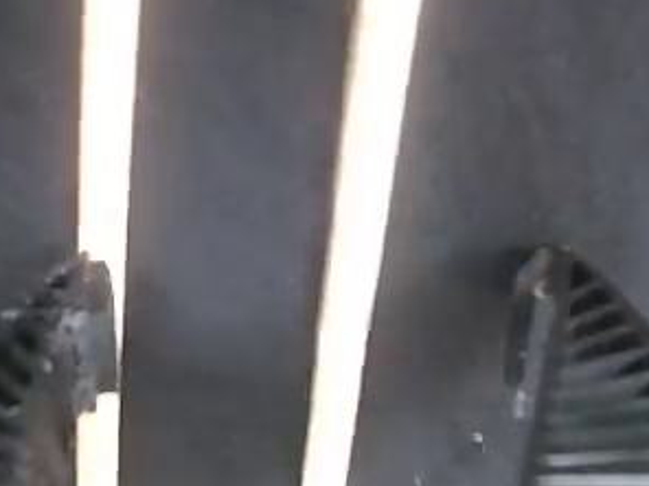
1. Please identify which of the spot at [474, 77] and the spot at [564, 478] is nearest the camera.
the spot at [564, 478]
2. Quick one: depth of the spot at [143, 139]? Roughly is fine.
5 in
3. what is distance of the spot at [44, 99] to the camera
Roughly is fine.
5 in
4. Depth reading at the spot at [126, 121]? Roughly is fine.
5 in
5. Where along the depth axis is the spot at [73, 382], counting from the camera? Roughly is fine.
5 in
